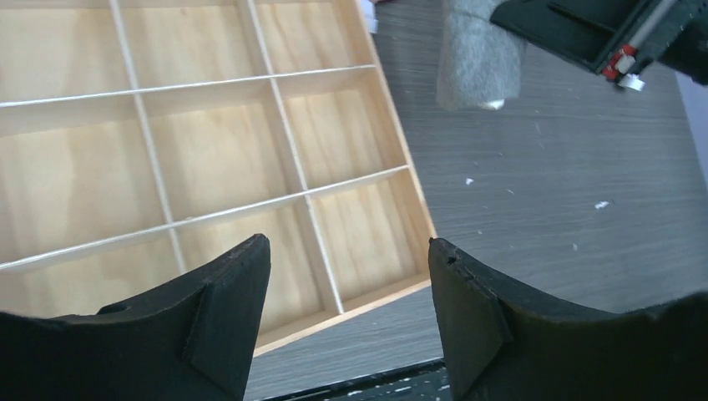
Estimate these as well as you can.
Between point [230, 57] and point [86, 107], the one lying at greater depth is point [230, 57].
Measured in 3D, the distance from point [86, 107] to point [541, 219] is four hundred ninety-eight millimetres.
Between point [78, 56] and point [35, 348], the one that comes first in depth is point [35, 348].
The depth of point [541, 219] is four hundred sixty-six millimetres.
Weighing point [343, 38] against point [168, 196] for camera distance, the nearer is point [168, 196].
